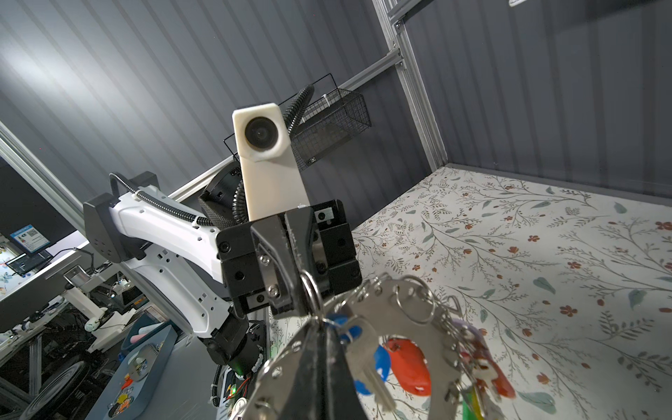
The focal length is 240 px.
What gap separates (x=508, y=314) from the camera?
35.7cm

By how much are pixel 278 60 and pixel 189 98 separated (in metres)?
0.26

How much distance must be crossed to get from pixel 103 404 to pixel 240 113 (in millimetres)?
969

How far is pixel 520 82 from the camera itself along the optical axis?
0.50 m

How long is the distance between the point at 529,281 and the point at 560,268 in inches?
1.83

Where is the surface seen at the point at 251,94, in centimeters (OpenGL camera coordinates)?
(-20.9, 29.7, -67.8)

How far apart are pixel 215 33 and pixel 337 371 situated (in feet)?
2.56

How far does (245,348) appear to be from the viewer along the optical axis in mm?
498

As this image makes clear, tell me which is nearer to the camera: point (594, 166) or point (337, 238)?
point (337, 238)

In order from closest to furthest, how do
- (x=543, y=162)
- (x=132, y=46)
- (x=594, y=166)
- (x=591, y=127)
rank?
(x=591, y=127) → (x=594, y=166) → (x=543, y=162) → (x=132, y=46)

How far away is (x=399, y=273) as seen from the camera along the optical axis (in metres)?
0.53

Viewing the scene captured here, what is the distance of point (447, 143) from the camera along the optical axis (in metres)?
0.80

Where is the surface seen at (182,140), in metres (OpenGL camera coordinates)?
(-0.397, 0.170, -0.664)

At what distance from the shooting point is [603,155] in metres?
0.44

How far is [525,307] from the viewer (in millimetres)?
352

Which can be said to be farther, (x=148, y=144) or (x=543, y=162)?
(x=148, y=144)

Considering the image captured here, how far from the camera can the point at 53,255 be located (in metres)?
0.72
